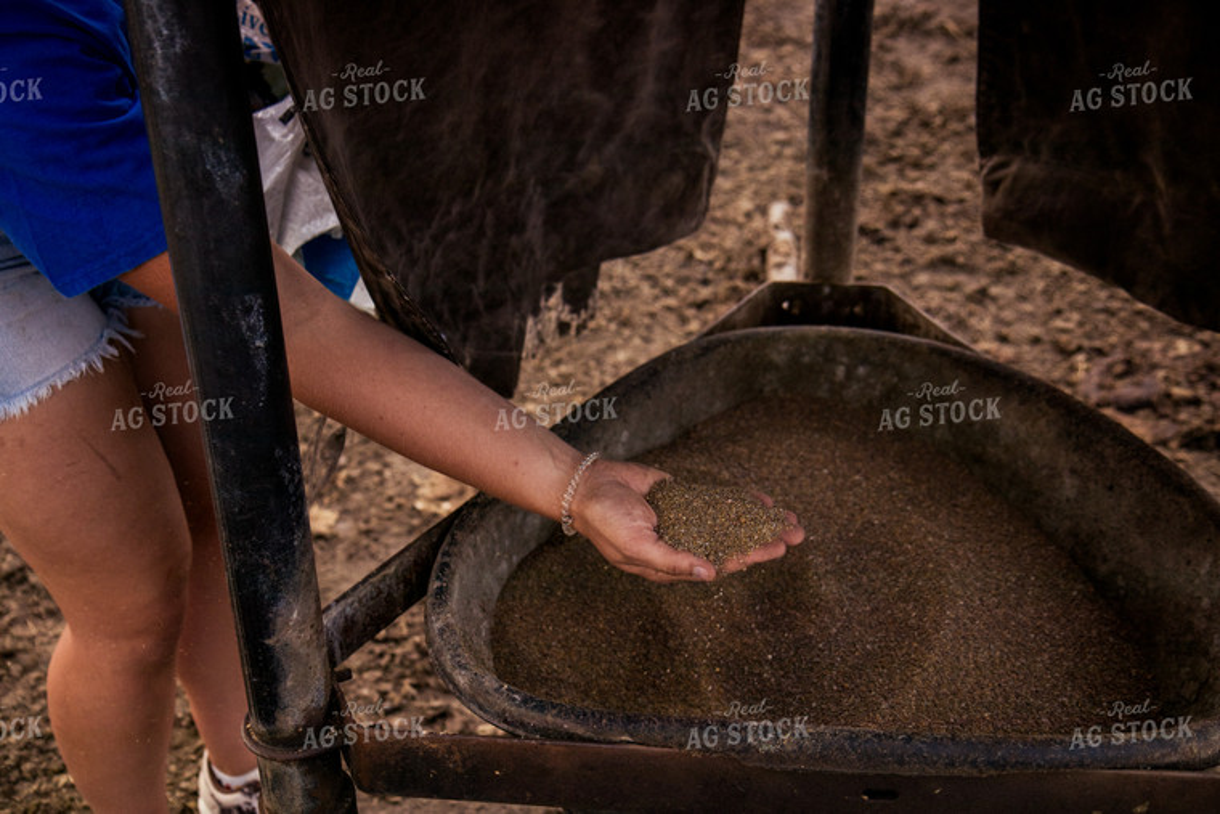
- How long is the handful of feed?
(A) 102mm
(B) 166mm
(C) 269mm
(D) 63mm
- A
